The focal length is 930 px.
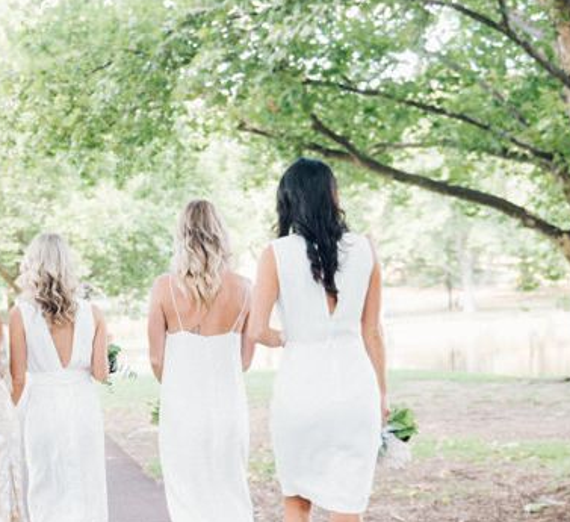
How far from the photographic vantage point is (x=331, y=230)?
447 centimetres

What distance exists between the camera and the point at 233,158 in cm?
2967

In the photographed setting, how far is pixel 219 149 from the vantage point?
33676mm

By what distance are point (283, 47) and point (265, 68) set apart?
840 mm

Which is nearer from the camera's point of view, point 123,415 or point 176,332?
point 176,332

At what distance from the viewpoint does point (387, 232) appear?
5077 cm

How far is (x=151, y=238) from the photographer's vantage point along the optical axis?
107 feet

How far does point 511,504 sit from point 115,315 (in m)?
42.4

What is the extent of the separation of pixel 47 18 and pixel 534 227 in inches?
360

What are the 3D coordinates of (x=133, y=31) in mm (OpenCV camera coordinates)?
(-2121, -3198, 13124)

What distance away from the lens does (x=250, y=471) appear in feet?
33.1

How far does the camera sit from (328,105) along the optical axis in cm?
1560

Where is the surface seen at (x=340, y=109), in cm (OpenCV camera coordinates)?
(91, -249, 1587)

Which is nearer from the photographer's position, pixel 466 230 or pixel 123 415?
pixel 123 415

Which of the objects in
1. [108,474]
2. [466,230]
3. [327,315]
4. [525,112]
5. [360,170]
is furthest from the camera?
[466,230]

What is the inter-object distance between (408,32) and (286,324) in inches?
423

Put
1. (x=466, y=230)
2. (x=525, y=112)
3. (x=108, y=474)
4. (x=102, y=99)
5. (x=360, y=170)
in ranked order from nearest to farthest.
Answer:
(x=108, y=474), (x=102, y=99), (x=525, y=112), (x=360, y=170), (x=466, y=230)

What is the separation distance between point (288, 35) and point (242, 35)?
128 cm

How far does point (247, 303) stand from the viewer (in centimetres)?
484

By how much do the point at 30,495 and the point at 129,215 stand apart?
2634 centimetres

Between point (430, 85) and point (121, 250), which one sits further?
point (121, 250)

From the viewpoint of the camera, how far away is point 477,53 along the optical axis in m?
16.4

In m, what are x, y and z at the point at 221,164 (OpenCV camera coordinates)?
(-2.07, -3.10, 30.20)
